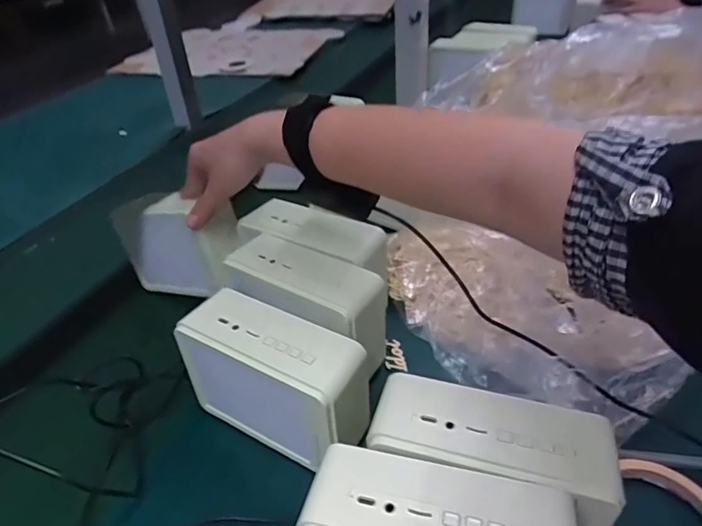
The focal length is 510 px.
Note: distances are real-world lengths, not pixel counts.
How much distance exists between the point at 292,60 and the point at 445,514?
1279 millimetres

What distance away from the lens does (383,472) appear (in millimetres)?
278

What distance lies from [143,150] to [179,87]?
136 mm

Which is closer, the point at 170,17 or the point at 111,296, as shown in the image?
the point at 111,296

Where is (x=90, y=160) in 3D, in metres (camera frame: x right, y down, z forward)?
(-0.469, -0.185, 0.909)

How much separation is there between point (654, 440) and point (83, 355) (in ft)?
1.958

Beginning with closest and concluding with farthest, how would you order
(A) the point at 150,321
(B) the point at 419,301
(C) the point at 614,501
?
(C) the point at 614,501, (B) the point at 419,301, (A) the point at 150,321

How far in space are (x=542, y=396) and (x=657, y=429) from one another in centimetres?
9.0

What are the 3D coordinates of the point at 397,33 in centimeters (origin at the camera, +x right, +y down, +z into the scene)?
(6.6, -32.3, 71.1)

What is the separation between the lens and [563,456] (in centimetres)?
27.8

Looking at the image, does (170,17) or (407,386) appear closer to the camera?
(407,386)

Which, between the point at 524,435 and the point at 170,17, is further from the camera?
the point at 170,17

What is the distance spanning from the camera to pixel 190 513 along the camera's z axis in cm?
38.4

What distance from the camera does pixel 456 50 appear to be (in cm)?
98.1

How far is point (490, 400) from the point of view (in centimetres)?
30.9

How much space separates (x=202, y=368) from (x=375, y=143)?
21.3 centimetres

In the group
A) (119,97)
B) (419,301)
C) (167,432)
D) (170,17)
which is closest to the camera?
(167,432)

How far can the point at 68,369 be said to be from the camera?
606 mm

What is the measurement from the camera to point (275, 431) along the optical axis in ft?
1.271

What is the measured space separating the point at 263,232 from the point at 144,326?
0.808ft

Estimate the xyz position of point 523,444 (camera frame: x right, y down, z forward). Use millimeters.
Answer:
(98, 103, 286)

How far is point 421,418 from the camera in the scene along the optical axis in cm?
30.2

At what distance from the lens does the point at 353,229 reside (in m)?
0.458
